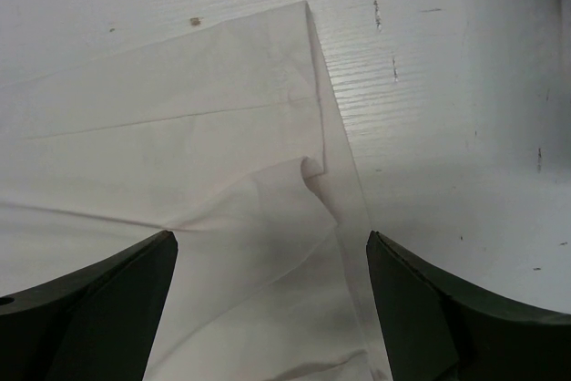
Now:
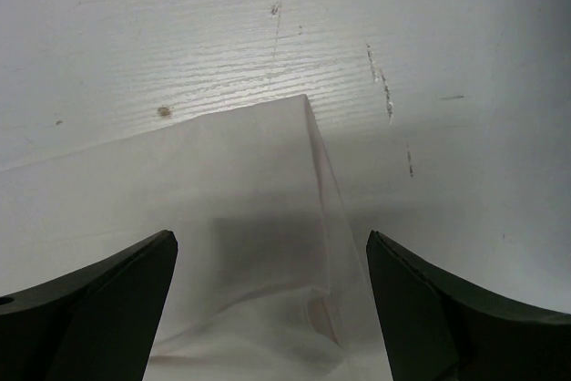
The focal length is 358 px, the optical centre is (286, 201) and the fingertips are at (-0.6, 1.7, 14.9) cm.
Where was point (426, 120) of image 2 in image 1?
[409, 30]
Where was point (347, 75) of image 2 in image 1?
out of view
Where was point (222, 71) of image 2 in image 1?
out of view
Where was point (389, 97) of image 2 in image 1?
[377, 9]
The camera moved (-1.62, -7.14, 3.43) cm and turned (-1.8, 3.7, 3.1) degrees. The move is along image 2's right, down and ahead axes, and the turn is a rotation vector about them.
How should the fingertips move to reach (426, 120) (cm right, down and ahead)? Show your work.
Match in image 1: (409, 30)
Lens distortion: small
Corrected for the turn = (409, 30) rotated by (1.8, -3.7, -3.1) degrees = (376, 14)
Parallax in y = 14 - 120 = -106 px
Pixels from centre = 14 - 201 = -187 px
Depth = (focal length * move down - pixels from centre * move ahead) / parallax = (358 * (-7.14) - (-187) * 3.43) / (-106) = (-2556.12 - (-641.41)) / (-106) = -1914.71 / (-106) = 18.1 cm
Right of the camera = (x - centre x) * depth / focal length = (426 - 286) * 18.1 / 358 = 7.1 cm
Down from the camera = (y - centre y) * depth / focal length = (120 - 201) * 18.1 / 358 = -4.1 cm
From the fingertips = (right, down, depth) - fingertips = (7.1, -4.1, 18.1) - (-0.6, 1.7, 14.9) = (7.7, -5.8, 3.2) cm
Between the fingers? no
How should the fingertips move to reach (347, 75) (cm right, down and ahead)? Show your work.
Match in image 1: out of view, so can't triangulate
Estimated depth: about 17.3 cm
Right of the camera = (x - centre x) * depth / focal length = (347 - 286) * 17.3 / 358 = 2.9 cm
Down from the camera = (y - centre y) * depth / focal length = (75 - 201) * 17.3 / 358 = -6.1 cm
From the fingertips = (right, down, depth) - fingertips = (2.9, -6.1, 17.3) - (-0.6, 1.7, 14.9) = (3.5, -7.8, 2.4) cm
Between the fingers? no
